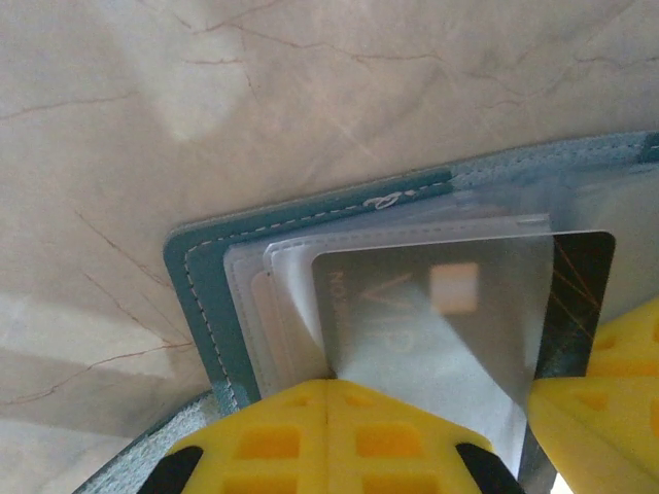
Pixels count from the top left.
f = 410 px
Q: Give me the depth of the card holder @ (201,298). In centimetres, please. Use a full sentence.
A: The estimated depth of the card holder @ (201,298) from the camera is 8.0 cm.
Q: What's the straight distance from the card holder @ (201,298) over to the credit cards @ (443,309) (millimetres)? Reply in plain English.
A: Straight-line distance, the card holder @ (201,298) to the credit cards @ (443,309): 49 mm.
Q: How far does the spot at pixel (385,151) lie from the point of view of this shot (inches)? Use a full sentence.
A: Relative to the camera, the spot at pixel (385,151) sits at a depth of 3.1 in.
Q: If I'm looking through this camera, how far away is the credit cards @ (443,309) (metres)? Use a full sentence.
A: The z-distance from the camera to the credit cards @ (443,309) is 0.083 m.
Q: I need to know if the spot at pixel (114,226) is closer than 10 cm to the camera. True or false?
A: True.
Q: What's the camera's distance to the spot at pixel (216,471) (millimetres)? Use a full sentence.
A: Along the camera's viewing axis, the spot at pixel (216,471) is 57 mm out.
